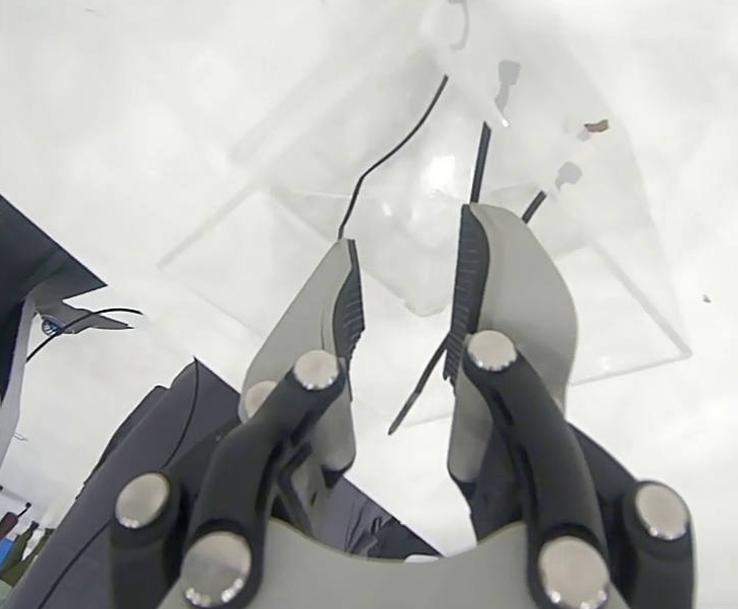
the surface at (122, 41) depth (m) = 0.123
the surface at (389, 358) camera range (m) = 0.216
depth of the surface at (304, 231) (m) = 0.165
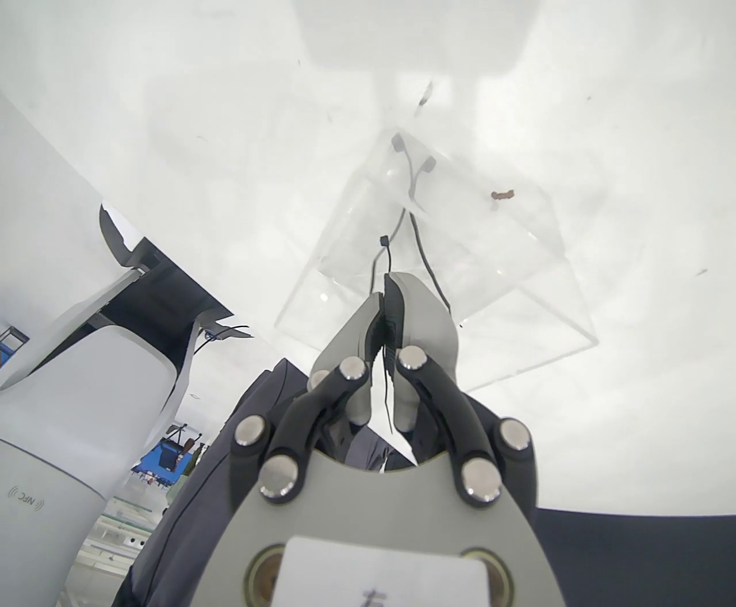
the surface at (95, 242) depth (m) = 1.365
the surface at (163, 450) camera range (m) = 4.818
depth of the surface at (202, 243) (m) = 0.165
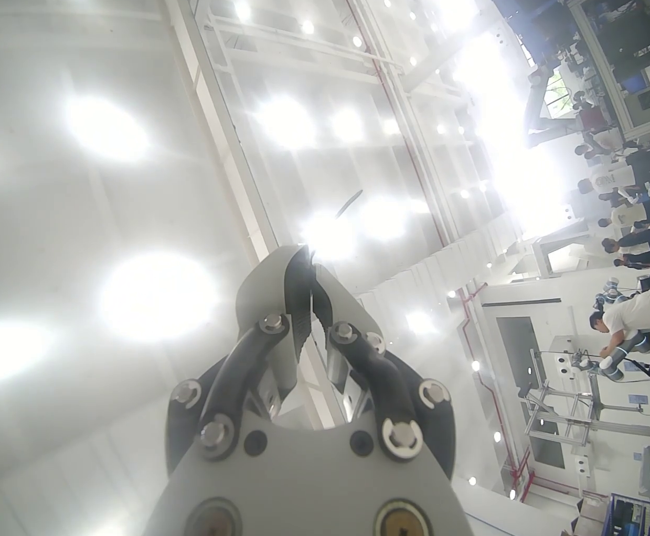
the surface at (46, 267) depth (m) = 3.569
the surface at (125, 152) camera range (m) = 4.214
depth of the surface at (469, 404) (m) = 6.463
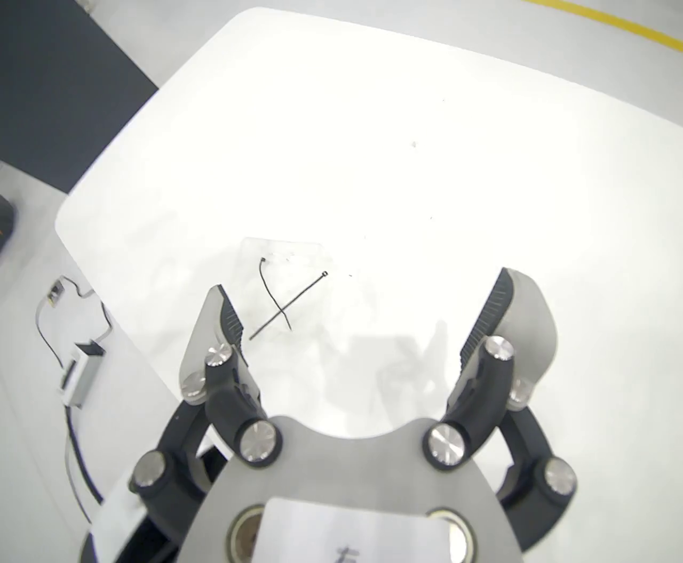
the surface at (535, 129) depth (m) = 0.299
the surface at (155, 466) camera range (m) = 0.062
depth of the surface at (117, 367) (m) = 1.053
